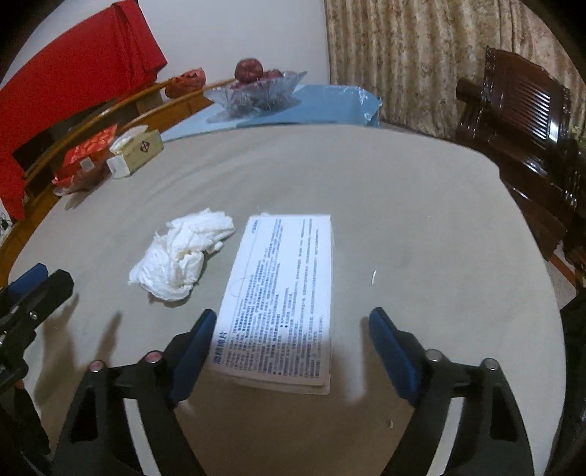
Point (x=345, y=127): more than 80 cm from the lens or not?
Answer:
no
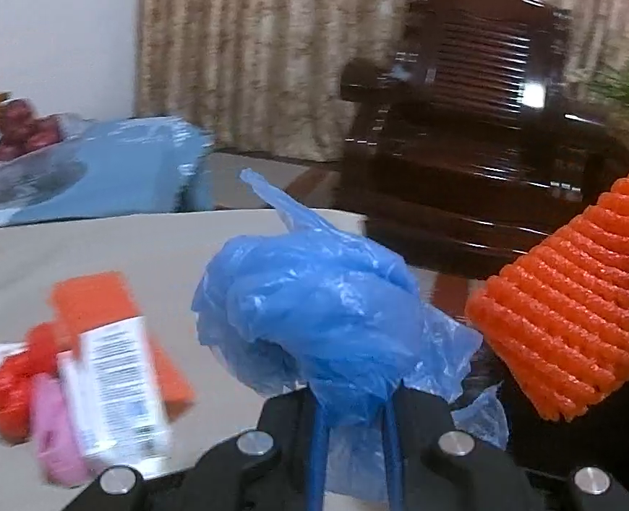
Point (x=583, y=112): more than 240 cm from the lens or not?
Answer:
no
